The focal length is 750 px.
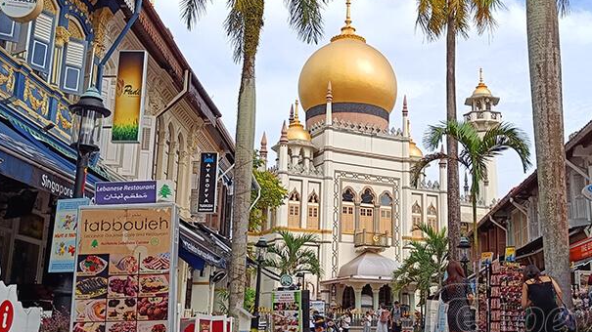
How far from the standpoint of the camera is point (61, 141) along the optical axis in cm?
1406

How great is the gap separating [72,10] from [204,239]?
8.27 meters

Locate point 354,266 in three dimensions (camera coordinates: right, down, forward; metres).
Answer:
(3.97, 6.75, 50.59)

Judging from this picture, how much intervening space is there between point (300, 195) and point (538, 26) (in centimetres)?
4121

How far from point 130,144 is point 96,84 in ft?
7.25

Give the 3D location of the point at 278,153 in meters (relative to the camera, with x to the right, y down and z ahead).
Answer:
(-1.26, -0.91, 55.12)

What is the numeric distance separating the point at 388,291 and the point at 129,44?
128 ft

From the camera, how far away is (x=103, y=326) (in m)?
7.96

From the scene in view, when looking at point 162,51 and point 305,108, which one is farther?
point 305,108

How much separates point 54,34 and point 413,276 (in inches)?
1401

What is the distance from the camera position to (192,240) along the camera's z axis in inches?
712

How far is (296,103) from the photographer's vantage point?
204 feet

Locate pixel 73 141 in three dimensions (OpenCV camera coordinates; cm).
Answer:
(-416, -48, 1444)

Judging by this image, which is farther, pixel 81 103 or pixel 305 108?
pixel 305 108

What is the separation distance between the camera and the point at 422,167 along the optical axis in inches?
1032

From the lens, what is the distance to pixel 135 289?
8075mm

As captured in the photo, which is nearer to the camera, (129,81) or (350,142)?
(129,81)

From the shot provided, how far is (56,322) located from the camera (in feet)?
28.4

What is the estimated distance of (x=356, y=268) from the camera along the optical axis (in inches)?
1978

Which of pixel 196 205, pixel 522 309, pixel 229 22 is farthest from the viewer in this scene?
pixel 196 205

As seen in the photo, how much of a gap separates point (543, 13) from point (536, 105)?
1671mm

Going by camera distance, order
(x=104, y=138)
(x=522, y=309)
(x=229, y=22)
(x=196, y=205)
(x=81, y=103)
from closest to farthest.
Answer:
(x=81, y=103) < (x=522, y=309) < (x=104, y=138) < (x=229, y=22) < (x=196, y=205)

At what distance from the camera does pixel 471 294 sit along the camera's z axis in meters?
17.5
